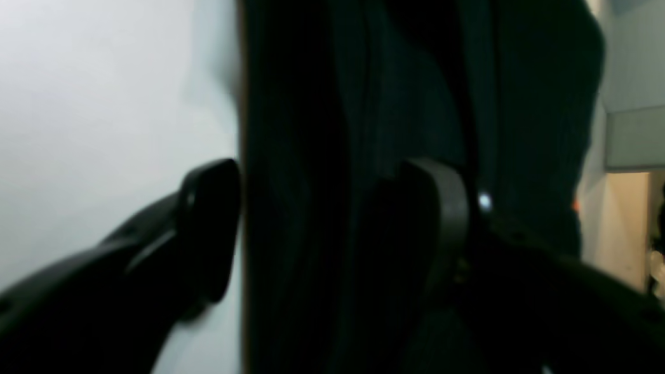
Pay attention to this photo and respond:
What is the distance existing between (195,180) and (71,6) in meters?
0.053

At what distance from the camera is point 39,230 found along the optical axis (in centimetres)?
7.5

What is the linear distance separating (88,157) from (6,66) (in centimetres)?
2.4

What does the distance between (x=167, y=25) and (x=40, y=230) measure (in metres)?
0.062

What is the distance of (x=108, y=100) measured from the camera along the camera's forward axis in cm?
8.6

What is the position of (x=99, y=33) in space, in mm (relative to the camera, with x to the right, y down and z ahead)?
(-58, -38, 86)

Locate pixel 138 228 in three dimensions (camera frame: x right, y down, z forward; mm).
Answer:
(-41, 9, 72)

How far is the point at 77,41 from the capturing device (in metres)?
0.083

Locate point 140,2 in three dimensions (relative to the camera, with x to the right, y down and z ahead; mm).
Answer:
(-52, -49, 93)

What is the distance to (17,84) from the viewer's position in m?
0.074

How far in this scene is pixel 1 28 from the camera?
73mm

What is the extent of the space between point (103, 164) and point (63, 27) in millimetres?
33

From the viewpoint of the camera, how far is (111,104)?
0.284ft

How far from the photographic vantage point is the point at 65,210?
0.079 metres

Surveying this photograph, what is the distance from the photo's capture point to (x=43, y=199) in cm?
7.6

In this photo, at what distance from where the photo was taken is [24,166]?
2.91 inches

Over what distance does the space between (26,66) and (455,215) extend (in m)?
0.101
